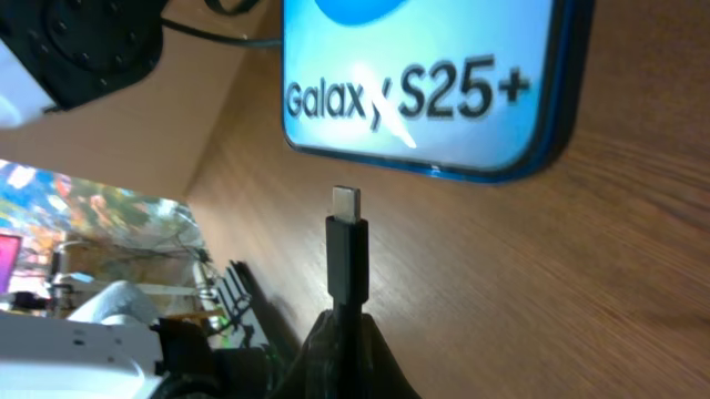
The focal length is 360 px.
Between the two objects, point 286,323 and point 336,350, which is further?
point 286,323

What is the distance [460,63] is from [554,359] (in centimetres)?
26.5

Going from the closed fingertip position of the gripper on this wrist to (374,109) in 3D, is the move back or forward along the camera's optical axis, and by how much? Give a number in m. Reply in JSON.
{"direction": "back", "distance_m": 0.025}

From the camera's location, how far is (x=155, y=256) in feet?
7.00

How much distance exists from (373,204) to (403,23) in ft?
1.14

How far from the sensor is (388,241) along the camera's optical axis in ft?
1.24

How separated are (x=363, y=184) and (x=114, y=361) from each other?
29.1cm

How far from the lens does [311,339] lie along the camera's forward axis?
0.07 m

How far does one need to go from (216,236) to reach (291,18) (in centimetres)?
64.0

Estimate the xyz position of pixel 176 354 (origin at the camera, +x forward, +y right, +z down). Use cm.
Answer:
(34.4, -16.8, 15.0)

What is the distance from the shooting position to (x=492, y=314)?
285mm

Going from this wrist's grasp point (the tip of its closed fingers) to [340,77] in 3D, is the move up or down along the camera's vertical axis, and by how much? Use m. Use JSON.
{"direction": "up", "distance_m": 0.061}

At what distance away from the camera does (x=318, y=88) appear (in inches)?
3.32

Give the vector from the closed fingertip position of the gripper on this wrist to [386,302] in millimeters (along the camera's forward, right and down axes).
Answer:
(265, 35, 69)

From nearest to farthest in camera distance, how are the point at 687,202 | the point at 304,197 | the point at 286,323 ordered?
the point at 687,202 < the point at 286,323 < the point at 304,197

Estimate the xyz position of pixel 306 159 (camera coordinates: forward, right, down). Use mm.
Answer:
(523, -65, -57)

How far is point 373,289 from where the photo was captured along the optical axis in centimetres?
37.7

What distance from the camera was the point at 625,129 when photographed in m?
0.25

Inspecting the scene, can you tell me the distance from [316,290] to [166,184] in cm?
58.9

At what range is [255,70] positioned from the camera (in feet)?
2.40

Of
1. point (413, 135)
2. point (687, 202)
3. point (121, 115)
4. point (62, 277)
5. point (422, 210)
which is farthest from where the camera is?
point (62, 277)

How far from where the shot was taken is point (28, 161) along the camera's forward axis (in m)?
0.70

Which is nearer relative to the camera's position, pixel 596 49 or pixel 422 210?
pixel 596 49

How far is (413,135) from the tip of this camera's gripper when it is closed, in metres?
0.06

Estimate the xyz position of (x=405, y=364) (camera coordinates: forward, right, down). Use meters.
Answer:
(0.329, 0.049, 0.152)

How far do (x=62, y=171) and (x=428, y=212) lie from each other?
775mm

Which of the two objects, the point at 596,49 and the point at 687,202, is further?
the point at 596,49
